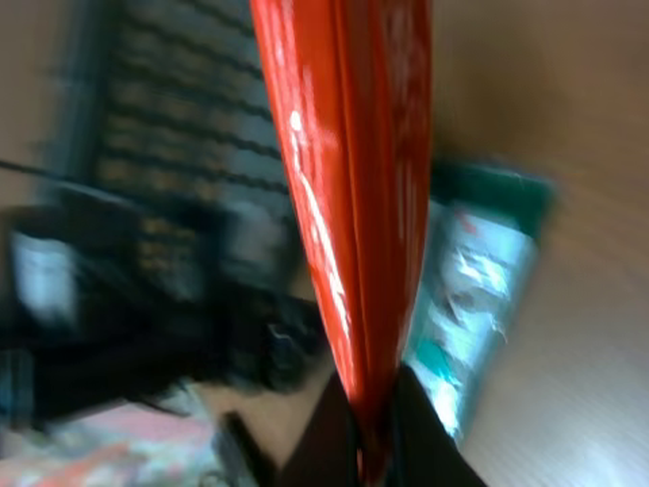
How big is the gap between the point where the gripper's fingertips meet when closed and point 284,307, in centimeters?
21.3

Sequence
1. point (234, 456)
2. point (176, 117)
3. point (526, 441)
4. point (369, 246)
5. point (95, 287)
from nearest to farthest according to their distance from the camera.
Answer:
point (369, 246) → point (95, 287) → point (526, 441) → point (176, 117) → point (234, 456)

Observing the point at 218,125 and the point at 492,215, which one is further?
the point at 218,125

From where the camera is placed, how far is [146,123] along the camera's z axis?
404 mm

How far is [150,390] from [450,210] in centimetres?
27.1

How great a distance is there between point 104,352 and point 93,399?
0.025m

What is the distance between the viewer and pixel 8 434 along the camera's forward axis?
22.9cm

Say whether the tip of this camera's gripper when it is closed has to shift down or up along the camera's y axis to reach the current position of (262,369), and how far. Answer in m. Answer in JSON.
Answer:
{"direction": "down", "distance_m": 0.051}

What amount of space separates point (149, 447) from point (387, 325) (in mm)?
1179

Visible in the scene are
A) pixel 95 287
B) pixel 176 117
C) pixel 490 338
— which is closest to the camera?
pixel 95 287

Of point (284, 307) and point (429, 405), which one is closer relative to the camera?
point (429, 405)

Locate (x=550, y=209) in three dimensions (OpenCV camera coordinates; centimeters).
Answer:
(16.8, -2.6, 31.1)

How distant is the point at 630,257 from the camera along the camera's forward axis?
26.3cm

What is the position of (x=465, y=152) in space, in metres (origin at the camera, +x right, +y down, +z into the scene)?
(0.127, -0.082, 0.382)

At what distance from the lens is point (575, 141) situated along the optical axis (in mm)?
302

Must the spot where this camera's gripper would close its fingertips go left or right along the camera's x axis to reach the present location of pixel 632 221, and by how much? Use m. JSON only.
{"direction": "right", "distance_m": 0.190}

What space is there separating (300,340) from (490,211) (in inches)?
7.30

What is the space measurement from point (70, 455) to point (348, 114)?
3.867ft

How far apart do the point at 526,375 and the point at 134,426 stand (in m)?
0.994

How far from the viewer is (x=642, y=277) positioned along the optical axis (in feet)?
0.839

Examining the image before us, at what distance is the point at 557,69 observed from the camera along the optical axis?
31.9cm

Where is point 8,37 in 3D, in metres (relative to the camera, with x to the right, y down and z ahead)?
(-0.451, -0.297, 0.668)

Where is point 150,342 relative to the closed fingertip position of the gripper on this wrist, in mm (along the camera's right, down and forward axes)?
(-112, 26, 180)

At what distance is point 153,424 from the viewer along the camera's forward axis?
107.4cm

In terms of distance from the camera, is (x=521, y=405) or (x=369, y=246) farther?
(x=521, y=405)

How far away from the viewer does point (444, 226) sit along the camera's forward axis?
38.6cm

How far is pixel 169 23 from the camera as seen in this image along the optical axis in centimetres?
39.2
